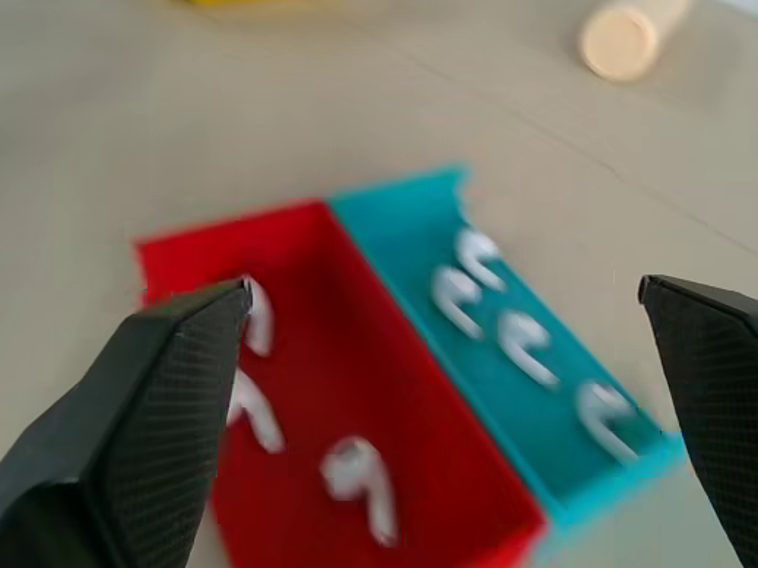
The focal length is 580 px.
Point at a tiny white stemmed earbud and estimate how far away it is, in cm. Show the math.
Pixel: (355, 472)
Endpoints: (331, 449), (395, 513)
Size in pixels = √((395 − 331)² + (513 − 449)²) = 91 px
Real size ≈ 3.1 cm
Distance = focal length × real size ÷ size in pixels = 580 × 3.1 ÷ 91 = 19.8 cm
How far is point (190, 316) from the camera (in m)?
0.076
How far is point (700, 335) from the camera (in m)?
0.084
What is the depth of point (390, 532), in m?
0.184
